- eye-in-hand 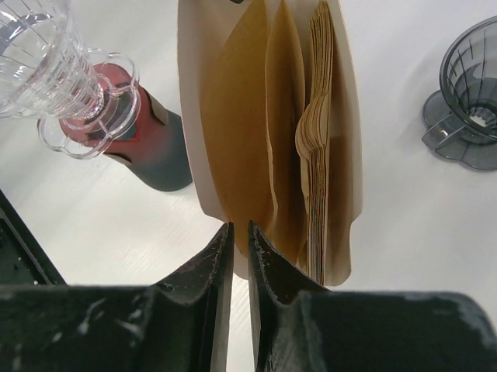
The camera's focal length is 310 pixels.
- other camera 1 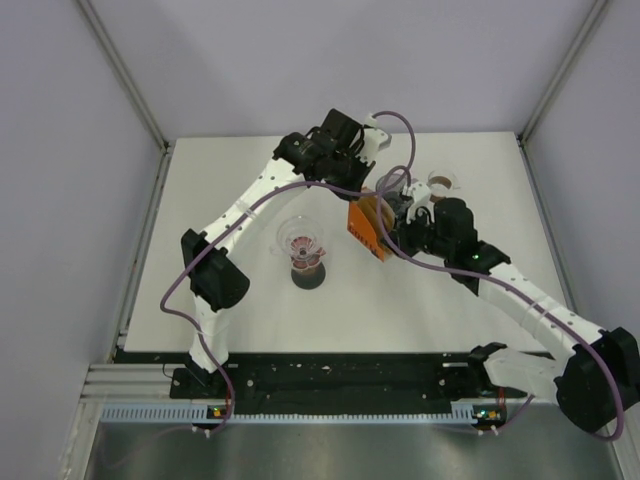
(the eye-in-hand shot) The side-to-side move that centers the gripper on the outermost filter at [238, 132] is 0.1 cm to the left.
